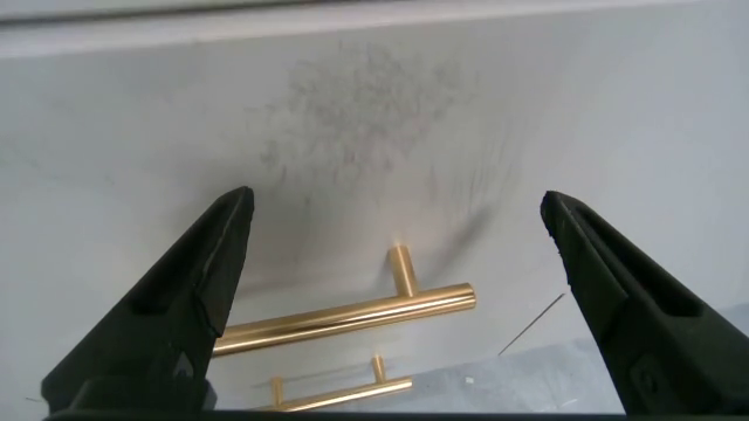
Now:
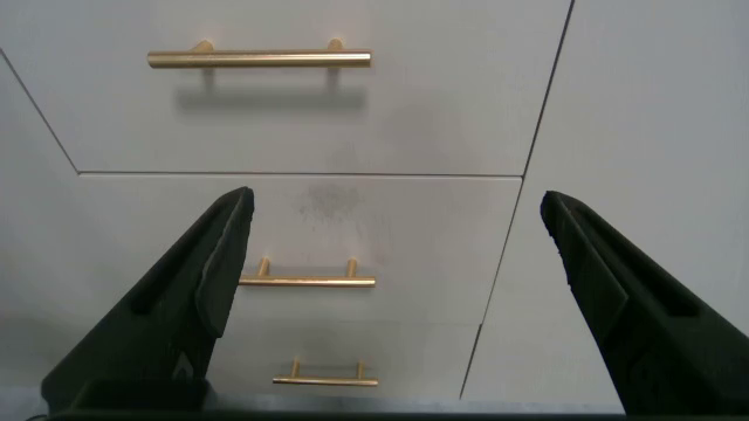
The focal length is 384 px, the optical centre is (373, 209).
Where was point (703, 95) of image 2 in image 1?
out of view
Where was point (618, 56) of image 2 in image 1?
out of view
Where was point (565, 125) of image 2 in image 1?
out of view
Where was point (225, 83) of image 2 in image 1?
out of view
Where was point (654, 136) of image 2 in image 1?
out of view
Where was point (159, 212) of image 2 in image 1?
out of view
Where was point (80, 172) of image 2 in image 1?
out of view
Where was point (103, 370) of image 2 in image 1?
on the gripper
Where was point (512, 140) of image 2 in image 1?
out of view
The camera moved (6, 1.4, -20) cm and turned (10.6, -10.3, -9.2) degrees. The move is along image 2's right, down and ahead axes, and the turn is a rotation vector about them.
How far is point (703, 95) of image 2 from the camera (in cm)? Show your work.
In image 1: out of view, so can't triangulate
Depth ≈ 29.5 cm
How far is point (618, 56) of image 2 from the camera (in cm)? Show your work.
In image 1: out of view, so can't triangulate
Depth ≈ 27.5 cm
